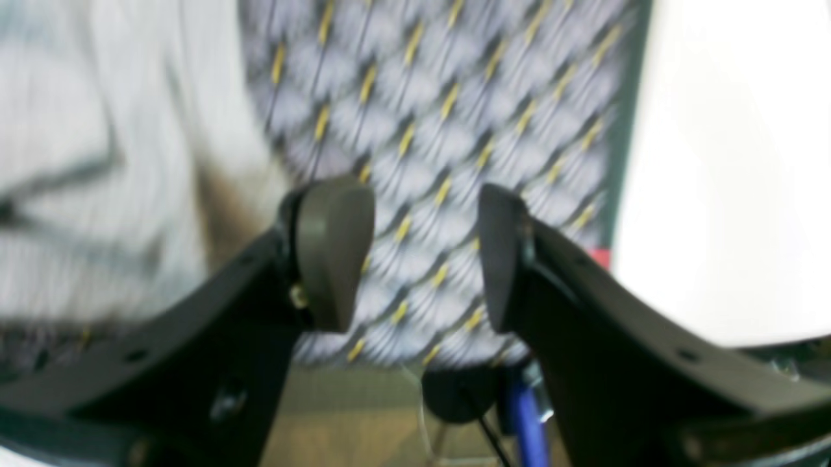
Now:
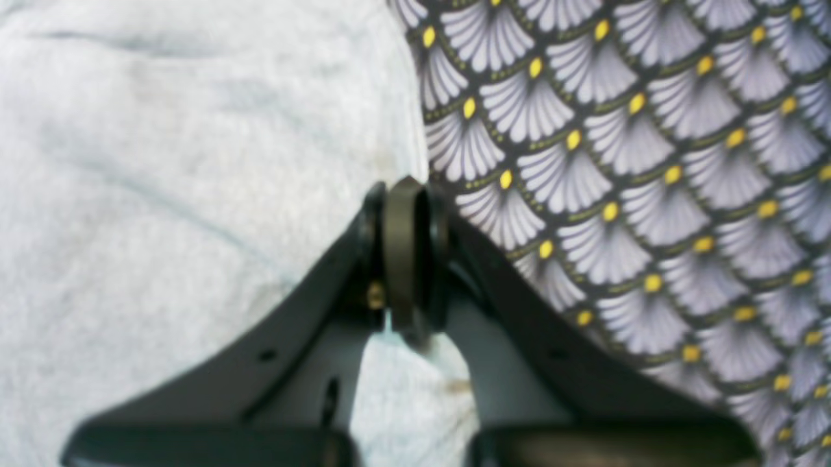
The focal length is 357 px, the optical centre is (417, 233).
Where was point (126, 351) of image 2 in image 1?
out of view
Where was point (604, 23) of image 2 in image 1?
out of view
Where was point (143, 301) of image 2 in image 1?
out of view
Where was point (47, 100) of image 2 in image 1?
out of view
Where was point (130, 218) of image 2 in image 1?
out of view
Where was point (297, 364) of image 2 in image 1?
on the gripper
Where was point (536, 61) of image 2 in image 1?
out of view
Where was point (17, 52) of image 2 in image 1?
out of view
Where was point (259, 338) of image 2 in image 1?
on the gripper
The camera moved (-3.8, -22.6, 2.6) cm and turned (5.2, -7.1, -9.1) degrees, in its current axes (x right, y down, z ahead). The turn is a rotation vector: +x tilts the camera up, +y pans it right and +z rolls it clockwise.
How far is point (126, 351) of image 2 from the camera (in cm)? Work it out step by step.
Match in image 1: out of view, so can't triangulate
Estimated depth ≈ 13.3 cm
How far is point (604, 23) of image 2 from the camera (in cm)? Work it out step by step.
Match in image 1: out of view, so can't triangulate
Estimated depth ≈ 12.5 cm
